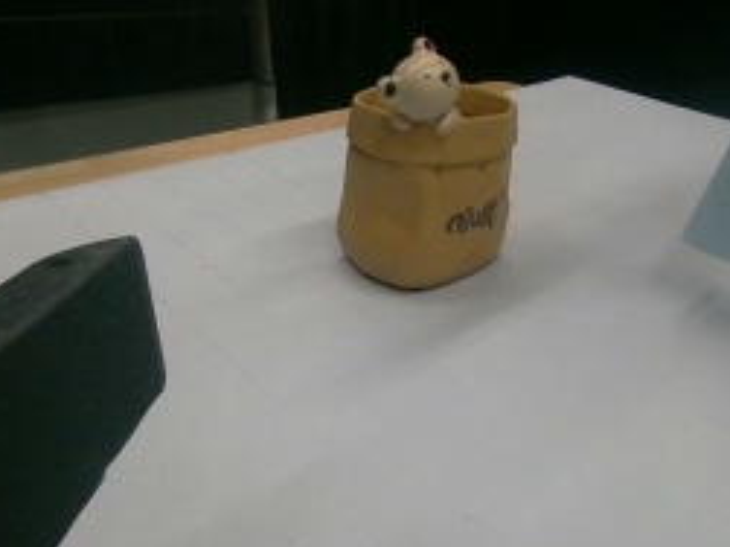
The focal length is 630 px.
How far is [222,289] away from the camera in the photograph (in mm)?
294

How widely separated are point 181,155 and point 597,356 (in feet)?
1.117

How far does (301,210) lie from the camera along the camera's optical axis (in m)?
0.369

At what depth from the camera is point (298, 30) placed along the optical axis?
2.027m

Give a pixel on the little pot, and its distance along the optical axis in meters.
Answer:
(428, 193), 0.267 meters

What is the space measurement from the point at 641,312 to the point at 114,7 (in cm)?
170.9

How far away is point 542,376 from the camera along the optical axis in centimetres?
23.6

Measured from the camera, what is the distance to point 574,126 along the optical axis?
52.0 cm

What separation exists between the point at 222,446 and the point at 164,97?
172.3cm

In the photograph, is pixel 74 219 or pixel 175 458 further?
pixel 74 219

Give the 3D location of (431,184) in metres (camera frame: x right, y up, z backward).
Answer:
(0.029, 0.037, -0.266)

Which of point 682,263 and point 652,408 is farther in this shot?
point 682,263

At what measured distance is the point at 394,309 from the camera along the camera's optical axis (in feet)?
0.914

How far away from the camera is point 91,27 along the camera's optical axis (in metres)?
1.650

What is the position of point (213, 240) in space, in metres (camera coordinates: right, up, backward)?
(-0.076, 0.017, -0.336)

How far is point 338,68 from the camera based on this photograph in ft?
7.104

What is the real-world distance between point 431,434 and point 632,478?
6.7 cm

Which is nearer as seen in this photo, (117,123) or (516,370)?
(516,370)
